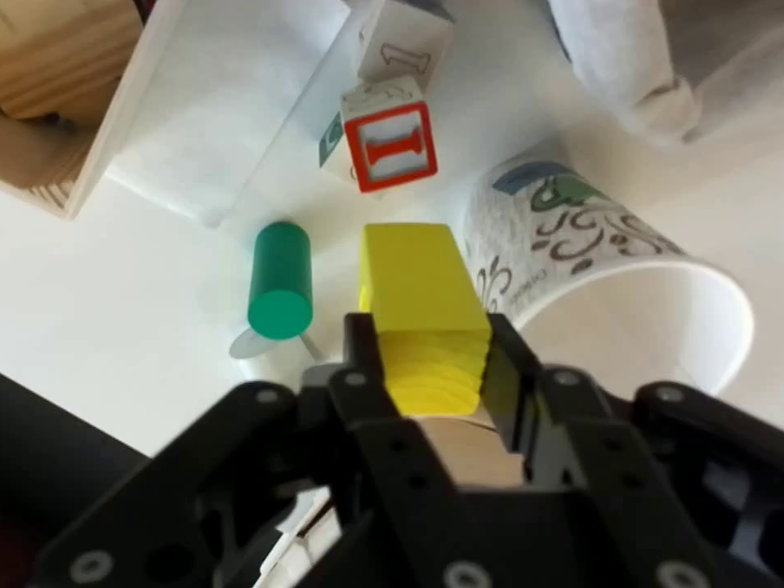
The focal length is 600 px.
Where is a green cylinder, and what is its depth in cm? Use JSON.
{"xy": [282, 273], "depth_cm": 25.9}
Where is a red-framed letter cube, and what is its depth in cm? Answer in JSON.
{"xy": [390, 147], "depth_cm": 21.3}
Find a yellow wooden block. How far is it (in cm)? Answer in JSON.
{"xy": [412, 273], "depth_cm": 17.4}
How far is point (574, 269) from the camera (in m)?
0.194
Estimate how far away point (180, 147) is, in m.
0.273
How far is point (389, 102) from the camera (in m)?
0.209
